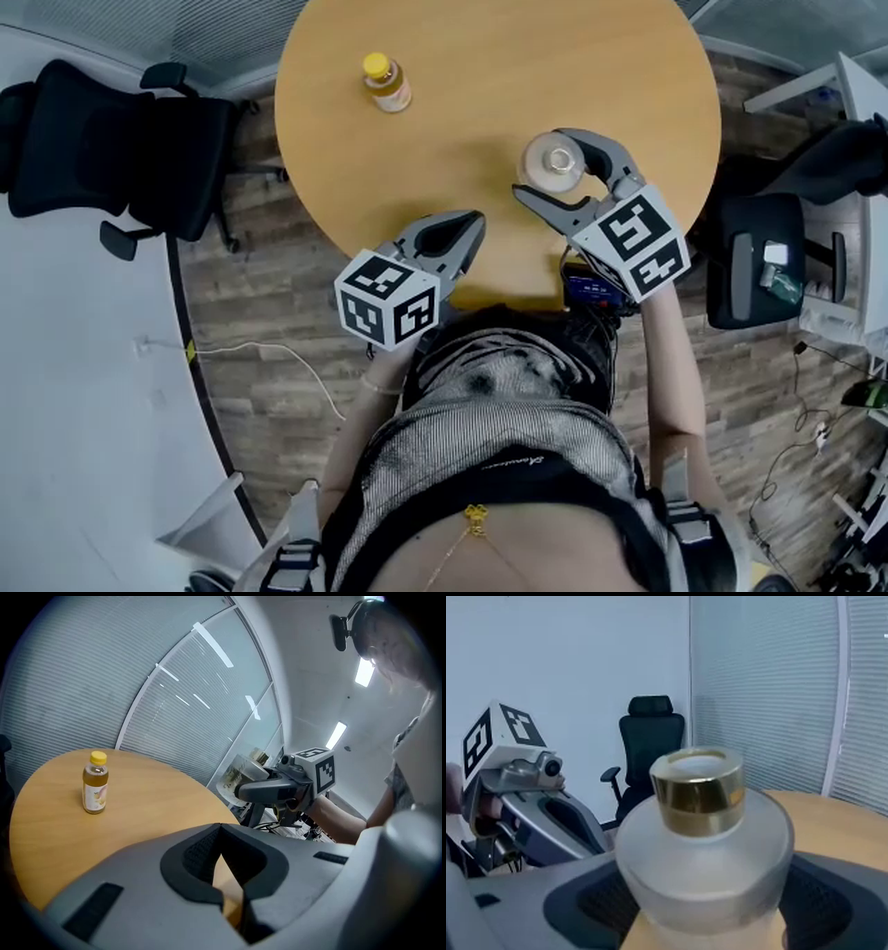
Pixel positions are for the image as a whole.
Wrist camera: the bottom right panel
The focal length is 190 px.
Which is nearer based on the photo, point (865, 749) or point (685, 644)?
point (865, 749)

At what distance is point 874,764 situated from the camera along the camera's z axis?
0.426m

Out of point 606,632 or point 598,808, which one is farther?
point 598,808

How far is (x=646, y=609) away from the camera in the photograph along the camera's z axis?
122.7cm

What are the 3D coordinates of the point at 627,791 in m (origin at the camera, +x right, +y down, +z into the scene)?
(-0.315, 0.150, 1.536)

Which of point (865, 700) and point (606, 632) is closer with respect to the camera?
point (865, 700)

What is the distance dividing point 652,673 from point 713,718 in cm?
66.9

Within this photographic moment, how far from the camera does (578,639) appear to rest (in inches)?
46.51

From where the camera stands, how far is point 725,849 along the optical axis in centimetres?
6.3

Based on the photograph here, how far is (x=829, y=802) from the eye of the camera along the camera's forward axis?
555mm

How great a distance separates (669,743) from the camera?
58.73 inches

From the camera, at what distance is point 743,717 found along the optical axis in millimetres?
983

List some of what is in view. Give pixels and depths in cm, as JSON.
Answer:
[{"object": "small container", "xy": [704, 852], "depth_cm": 6.3}]

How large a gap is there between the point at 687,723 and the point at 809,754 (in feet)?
3.243

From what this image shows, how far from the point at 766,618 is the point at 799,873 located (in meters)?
1.091

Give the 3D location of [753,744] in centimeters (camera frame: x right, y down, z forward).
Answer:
(48.6, -15.7, 96.1)

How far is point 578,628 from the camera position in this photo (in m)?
1.151

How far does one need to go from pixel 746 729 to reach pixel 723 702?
0.833 feet
